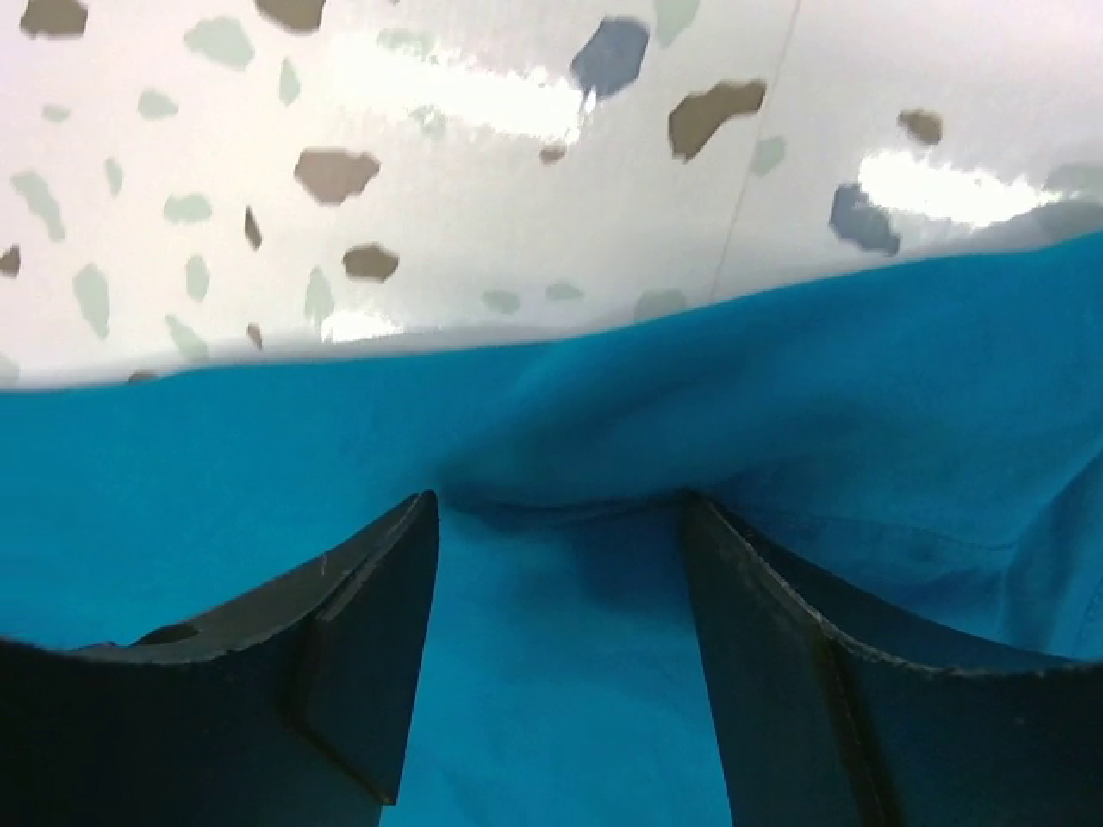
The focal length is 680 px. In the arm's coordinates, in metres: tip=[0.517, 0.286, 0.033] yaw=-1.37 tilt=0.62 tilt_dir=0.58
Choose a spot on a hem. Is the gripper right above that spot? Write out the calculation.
Hem: pixel (560, 503)
Spot straight below the gripper: (566, 495)
Offset right in the picture ≈ -0.001 m
Offset up in the picture ≈ -0.003 m
Picture right, in the arm's axes = (cos(yaw), sin(yaw)) = (cos(-1.37), sin(-1.37)) = (0.199, -0.980)
Picture up, in the arm's axes = (-sin(yaw), cos(yaw)) = (0.980, 0.199)
Move = offset right × picture right + offset up × picture up = -0.001 × (0.199, -0.980) + (-0.003) × (0.980, 0.199) = (-0.003, 0.000) m
Target = tip + move = (0.517, 0.286) + (-0.003, 0.000) = (0.514, 0.286) m
Length of the move = √((-0.003)² + 0.000²) = 0.003 m
Lined up (within 0.02 m)? 0.003 < 0.02, so yes
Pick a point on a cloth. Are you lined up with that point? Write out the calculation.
Cloth: pixel (569, 688)
Spot straight below the gripper: (566, 495)
Offset right in the picture ≈ -0.001 m
Offset up in the picture ≈ -0.060 m
Picture right, in the arm's axes = (cos(yaw), sin(yaw)) = (cos(-1.37), sin(-1.37)) = (0.199, -0.980)
Picture up, in the arm's axes = (-sin(yaw), cos(yaw)) = (0.980, 0.199)
Move = offset right × picture right + offset up × picture up = -0.001 × (0.199, -0.980) + (-0.060) × (0.980, 0.199) = (-0.059, -0.011) m
Target = tip + move = (0.517, 0.286) + (-0.059, -0.011) = (0.458, 0.275) m
Length of the move = √((-0.059)² + (-0.011)²) = 0.060 m
Lined up (within 0.02 m)? 0.060 ≥ 0.02, so no
